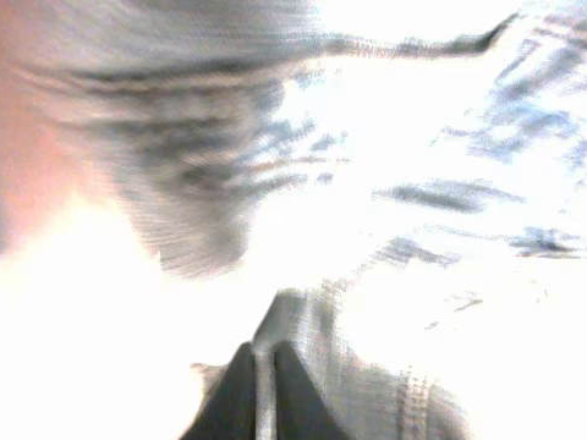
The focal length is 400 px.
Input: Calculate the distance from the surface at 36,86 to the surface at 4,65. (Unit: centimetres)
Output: 2.1 cm
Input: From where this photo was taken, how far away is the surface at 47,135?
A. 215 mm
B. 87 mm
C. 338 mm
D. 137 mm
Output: A.
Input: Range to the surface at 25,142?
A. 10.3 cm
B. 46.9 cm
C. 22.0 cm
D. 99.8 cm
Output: C.
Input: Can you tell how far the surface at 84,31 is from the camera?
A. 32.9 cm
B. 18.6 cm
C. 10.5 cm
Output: B.
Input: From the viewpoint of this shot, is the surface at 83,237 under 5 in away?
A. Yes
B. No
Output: B.
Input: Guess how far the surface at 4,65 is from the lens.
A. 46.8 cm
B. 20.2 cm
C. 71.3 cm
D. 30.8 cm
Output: B.
